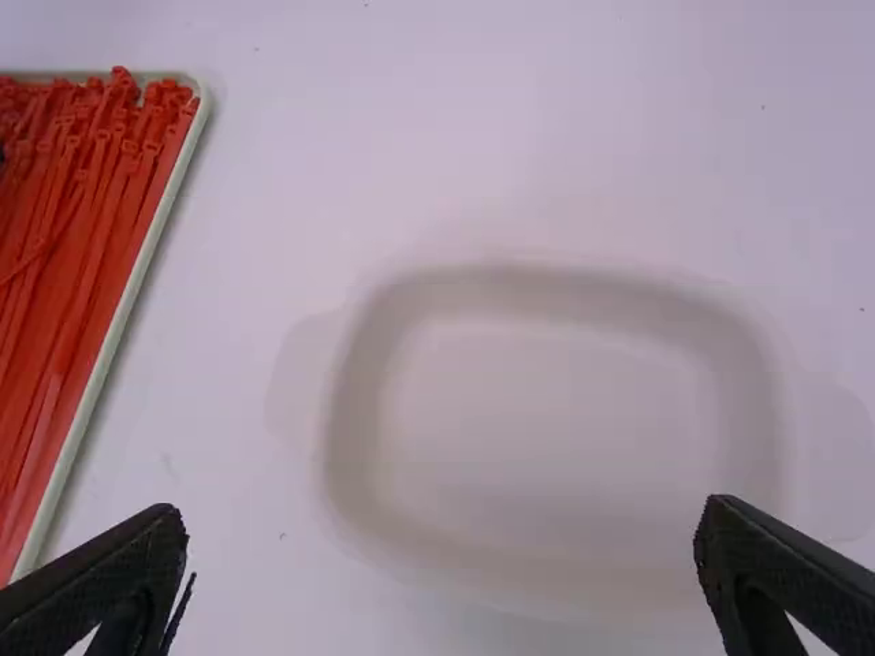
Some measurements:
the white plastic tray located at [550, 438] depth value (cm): 24.9
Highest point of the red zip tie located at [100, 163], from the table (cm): 1.8
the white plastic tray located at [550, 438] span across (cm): 21.1
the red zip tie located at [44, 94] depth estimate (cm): 37.7
